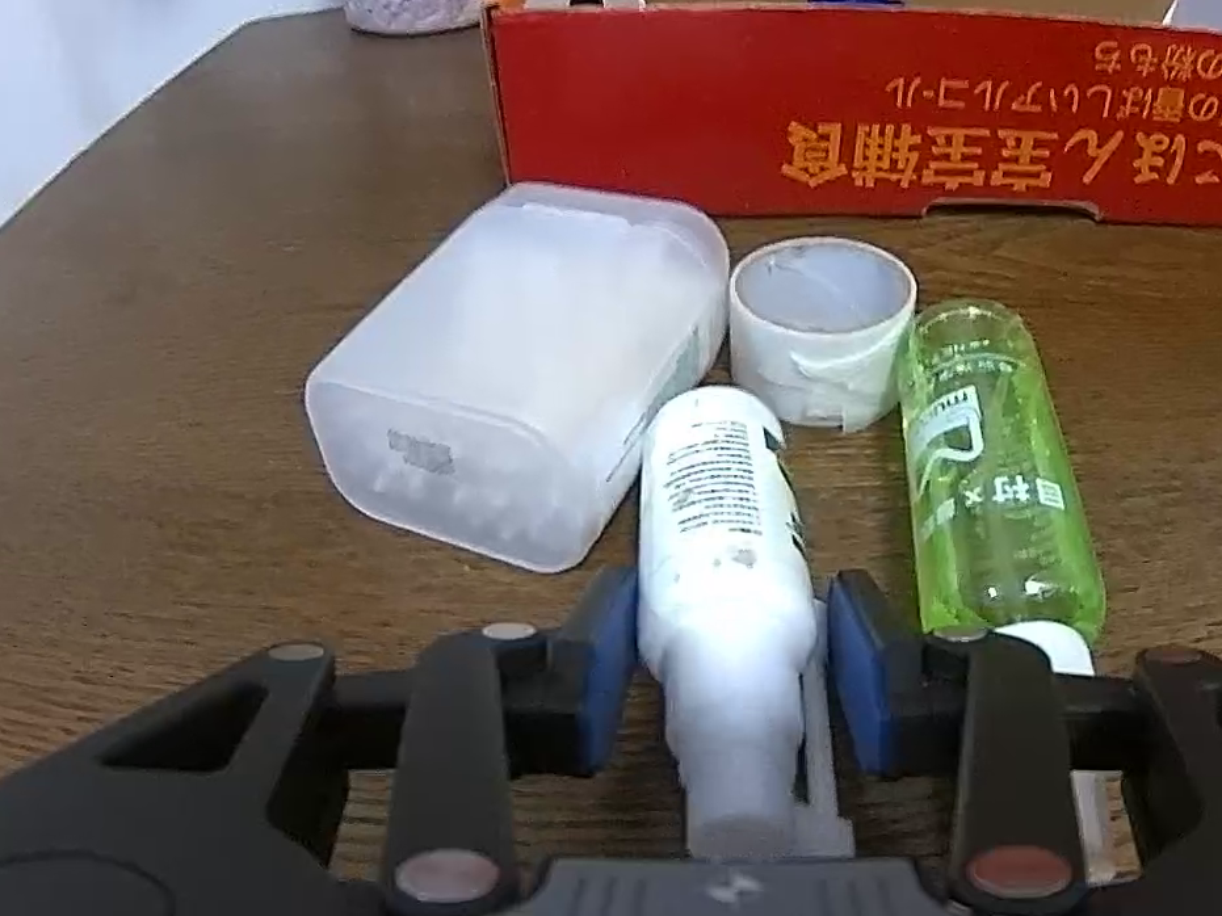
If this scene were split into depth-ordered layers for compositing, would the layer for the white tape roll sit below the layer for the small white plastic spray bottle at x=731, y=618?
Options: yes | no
yes
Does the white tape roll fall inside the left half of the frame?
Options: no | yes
no
